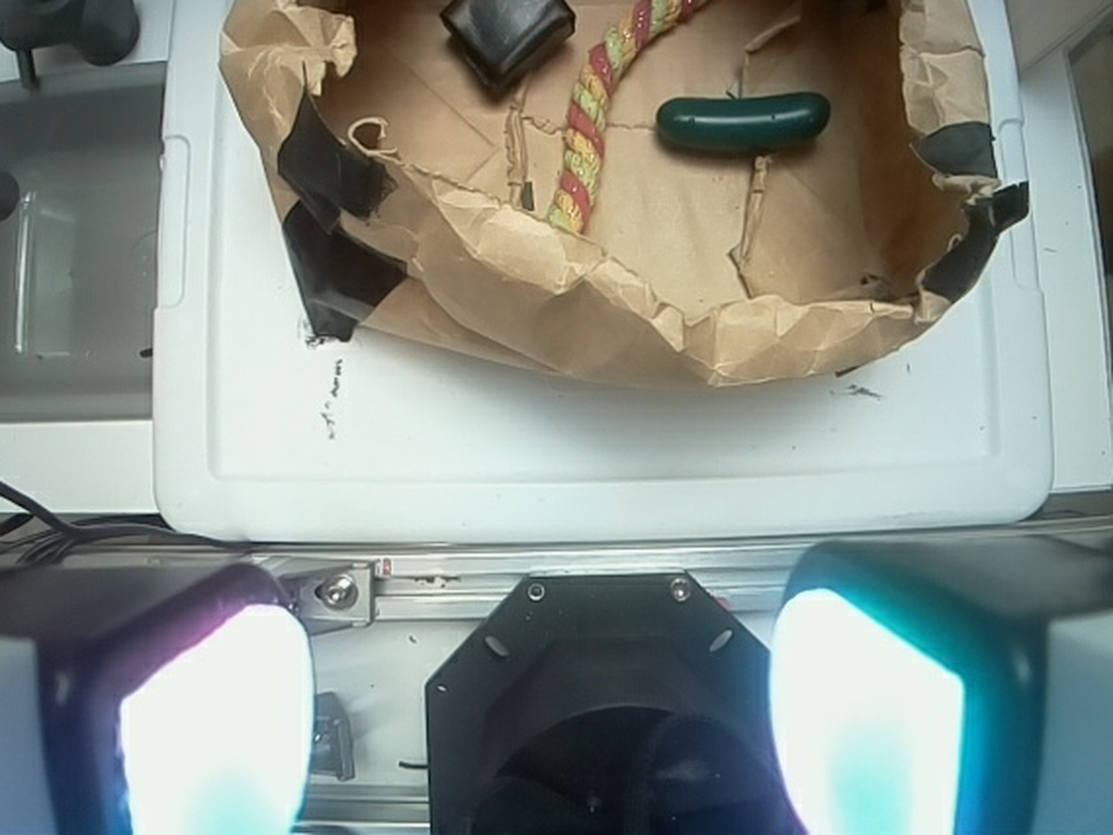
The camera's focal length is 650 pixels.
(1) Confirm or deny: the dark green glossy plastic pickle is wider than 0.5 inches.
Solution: Yes
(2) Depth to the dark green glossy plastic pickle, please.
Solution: Roughly 11.0 inches.
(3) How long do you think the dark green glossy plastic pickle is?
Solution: I'd say 3.0 inches.
